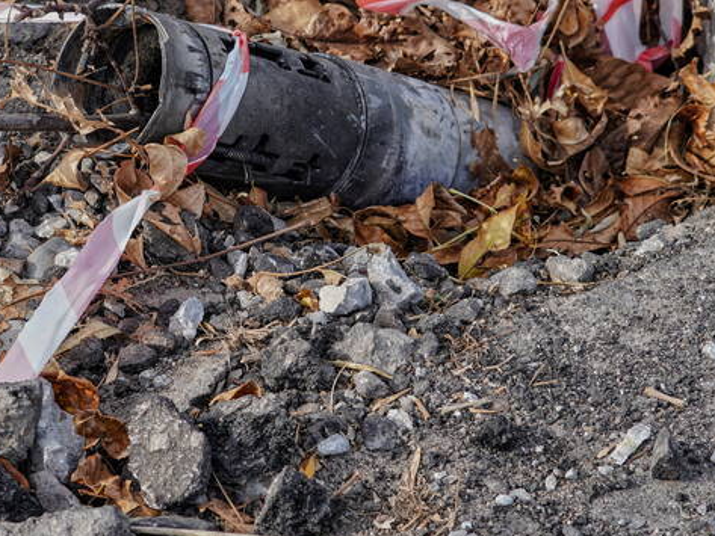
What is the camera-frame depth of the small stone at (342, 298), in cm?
244.7
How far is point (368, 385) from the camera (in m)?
2.232
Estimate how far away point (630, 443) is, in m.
2.078
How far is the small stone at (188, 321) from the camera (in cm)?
241.8
